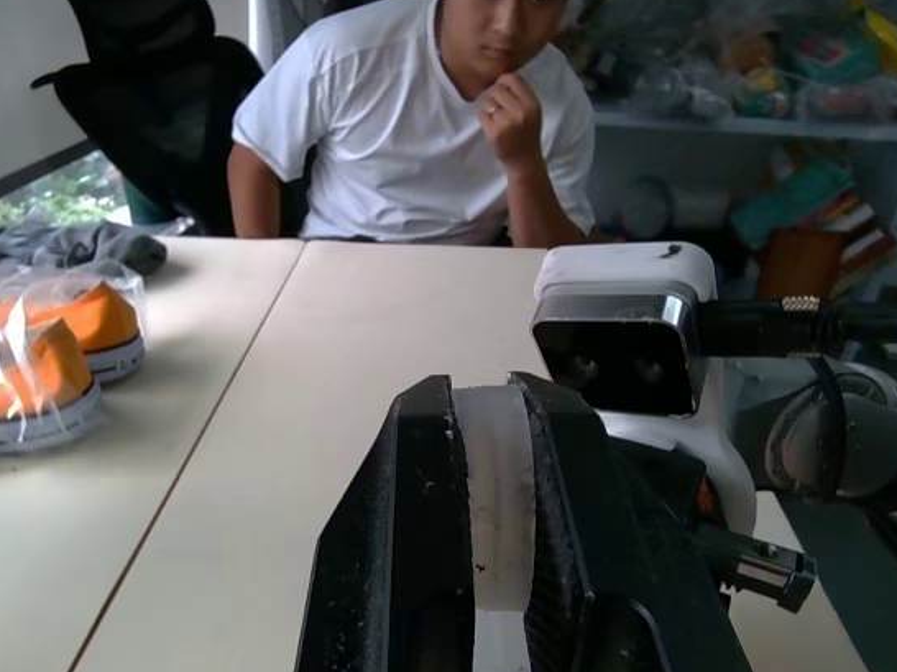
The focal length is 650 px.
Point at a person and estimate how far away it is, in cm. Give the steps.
Pixel: (434, 109)
Opposite edges: (245, 100), (587, 100)
Span in the image = 587 − 245 = 342 px
True span ≈ 52.6 cm
Distance from the camera = focal length × true span ÷ span in the image = 650 × 52.6 ÷ 342 = 100.0 cm
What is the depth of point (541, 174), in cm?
90.1
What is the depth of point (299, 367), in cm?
51.8
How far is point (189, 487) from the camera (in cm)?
40.2
